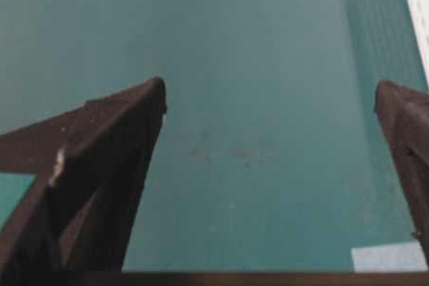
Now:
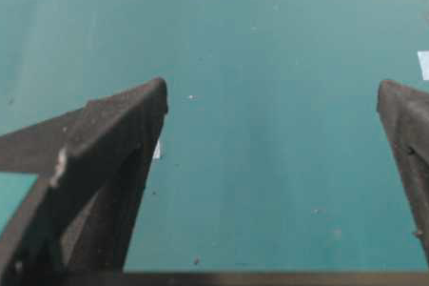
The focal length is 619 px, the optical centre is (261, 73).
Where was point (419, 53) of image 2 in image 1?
[353, 252]
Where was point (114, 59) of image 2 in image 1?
hidden
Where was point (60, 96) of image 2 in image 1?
out of view
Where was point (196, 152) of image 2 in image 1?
out of view
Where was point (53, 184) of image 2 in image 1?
on the gripper
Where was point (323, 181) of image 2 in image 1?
out of view
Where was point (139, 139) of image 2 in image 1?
on the gripper
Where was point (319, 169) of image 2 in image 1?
out of view
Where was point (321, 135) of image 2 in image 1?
out of view
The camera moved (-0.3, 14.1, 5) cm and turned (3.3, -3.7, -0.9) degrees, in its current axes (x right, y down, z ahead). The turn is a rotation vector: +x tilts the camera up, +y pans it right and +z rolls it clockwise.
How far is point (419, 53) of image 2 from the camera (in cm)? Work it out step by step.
Same point in image 1: (353, 252)
Lens distortion: small
Corrected for the turn = (353, 252) rotated by (-3.3, 3.7, 0.9) degrees = (393, 296)
Shift in y = 296 - 53 = 243 px
Pixels from centre = 296 - 73 = 223 px
Depth = (focal length * move down - pixels from centre * move ahead) / shift = (619 * 14.1 - 223 * 5) / 243 = (8727.9 - 1115) / 243 = 7612.9 / 243 = 31.3 cm
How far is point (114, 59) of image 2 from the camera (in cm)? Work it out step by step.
Same point in image 1: hidden, so can't triangulate
Depth by eye: about 31.2 cm
